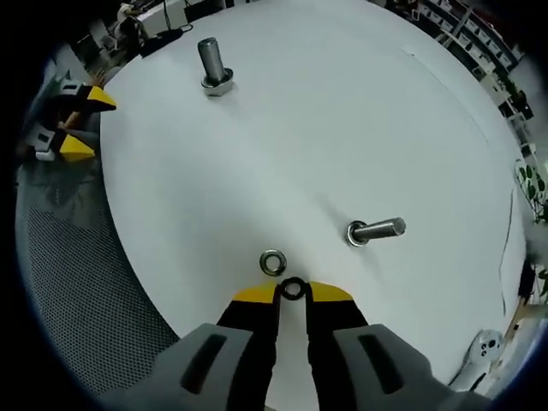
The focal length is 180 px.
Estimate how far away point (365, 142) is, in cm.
15.4
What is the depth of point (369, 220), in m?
0.138
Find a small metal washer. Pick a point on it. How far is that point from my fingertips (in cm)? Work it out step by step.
Where the fingertips would meet: pixel (300, 277), depth ≈ 12.8 cm
Small metal washer: pixel (276, 254), depth ≈ 13.0 cm
Ahead = object depth − fingertip depth = 13.0 − 12.8 = 0.2 cm
Right of the fingertips ≈ -1.8 cm
Down from the fingertips ≈ -1.8 cm
Distance = √(ahead² + right² + down²) = √(0.2² + (-1.8)² + (-1.8)²) = 2.6 cm
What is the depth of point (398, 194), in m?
0.144
